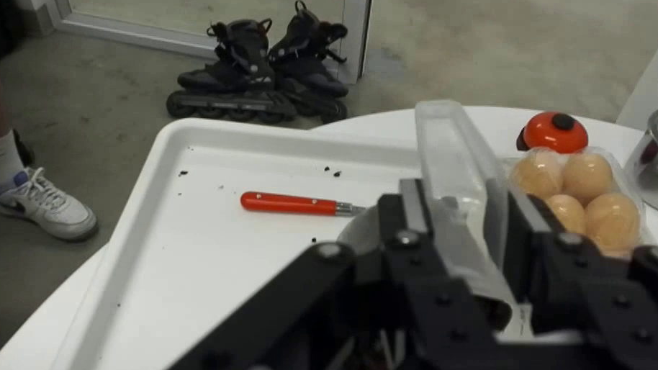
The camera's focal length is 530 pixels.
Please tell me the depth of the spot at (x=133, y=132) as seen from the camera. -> Estimated at 159.6 centimeters.
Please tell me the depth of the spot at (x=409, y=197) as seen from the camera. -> Estimated at 15.3 centimeters.
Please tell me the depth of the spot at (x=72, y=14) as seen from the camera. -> Estimated at 195.7 centimeters.
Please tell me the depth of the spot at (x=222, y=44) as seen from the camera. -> Estimated at 159.6 centimeters.
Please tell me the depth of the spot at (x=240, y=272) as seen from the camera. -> Estimated at 44.2 centimeters.
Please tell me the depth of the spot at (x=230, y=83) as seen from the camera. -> Estimated at 158.5 centimeters.
